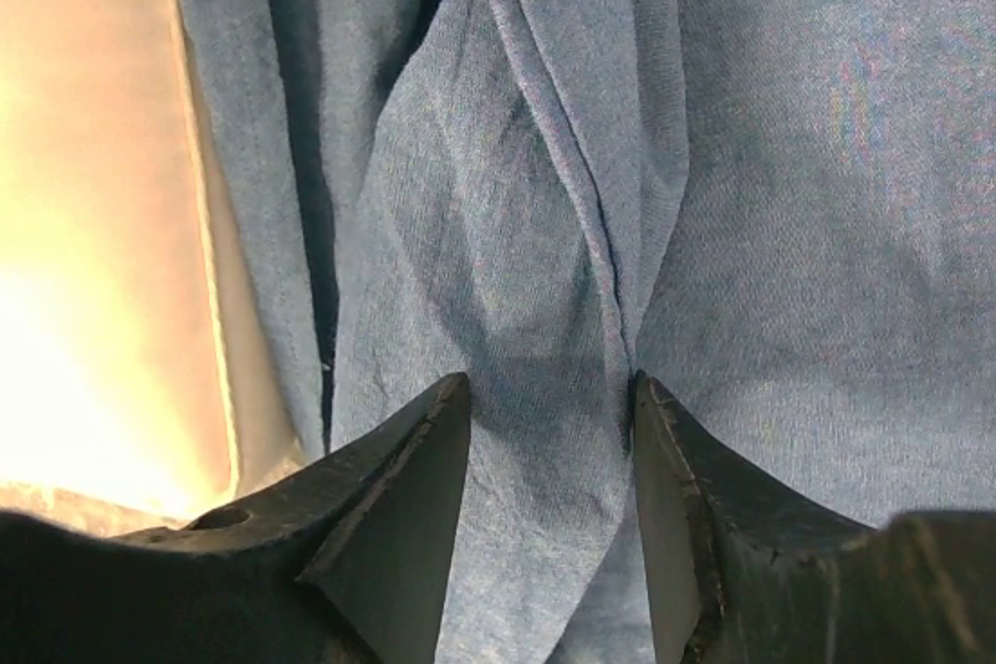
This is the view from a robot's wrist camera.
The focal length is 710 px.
**Question:** If the pillowcase located at column 848, row 109 slid straight away from the gripper, which way would it move across this image, left or right?
**Answer:** right

**Question:** Suppose you stand behind the camera facing the same way. Which shoulder, right or left, is the pillowcase located at column 848, row 109 closer to?
**Answer:** right

